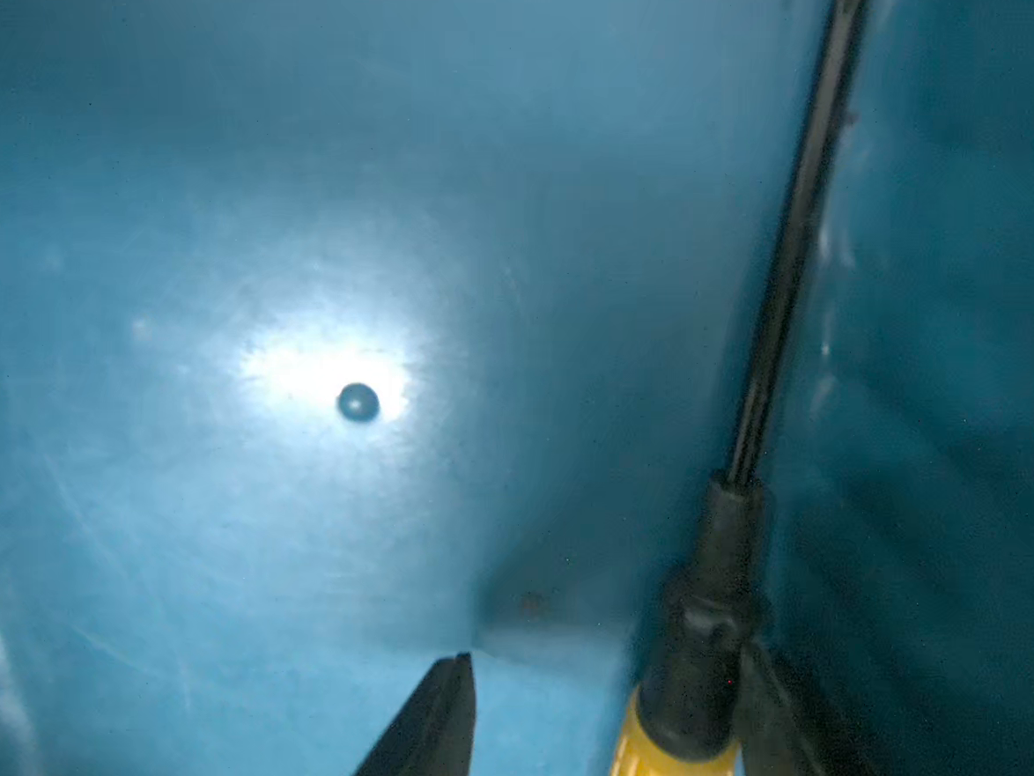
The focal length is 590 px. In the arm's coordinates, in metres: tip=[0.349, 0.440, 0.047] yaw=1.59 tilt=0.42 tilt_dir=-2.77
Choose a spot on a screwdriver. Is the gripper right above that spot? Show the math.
Screwdriver: at (795, 245)
Where the gripper would land: (615, 640)
Error right in the picture ≈ 0.028 m
Error up in the picture ≈ 0.066 m
Picture right, in the arm's axes = (cos(yaw), sin(yaw)) = (cos(1.59), sin(1.59)) = (-0.019, 1.000)
Picture up, in the arm's axes = (-sin(yaw), cos(yaw)) = (-1.000, -0.019)
Move = error right * picture right + error up * picture up = 0.028 * (-0.019, 1.000) + 0.066 * (-1.000, -0.019) = (-0.067, 0.027) m
Goal = tip + move = (0.349, 0.440) + (-0.067, 0.027) = (0.282, 0.467) m
Length of the move = sqrt((-0.067)^2 + 0.027^2) = 0.072 m
Lined up (within 0.02 m)? 0.072 >= 0.02, so no
